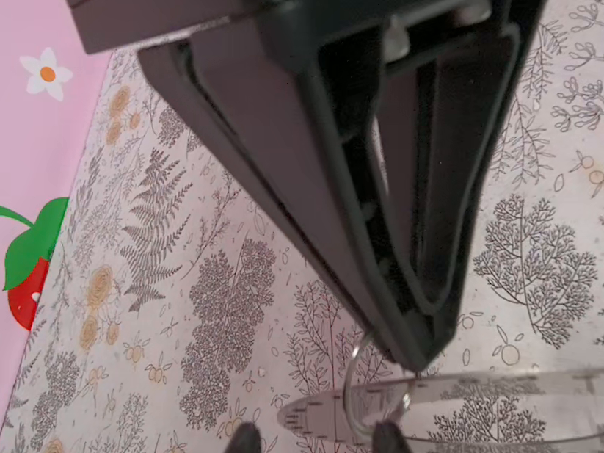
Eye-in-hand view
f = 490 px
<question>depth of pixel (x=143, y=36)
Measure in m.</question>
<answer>0.076m.</answer>
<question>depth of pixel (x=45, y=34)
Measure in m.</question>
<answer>0.622m.</answer>
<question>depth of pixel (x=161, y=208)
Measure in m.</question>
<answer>0.476m.</answer>
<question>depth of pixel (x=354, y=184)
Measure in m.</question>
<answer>0.074m.</answer>
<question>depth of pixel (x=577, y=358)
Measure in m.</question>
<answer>0.236m.</answer>
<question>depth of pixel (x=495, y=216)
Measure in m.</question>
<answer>0.275m.</answer>
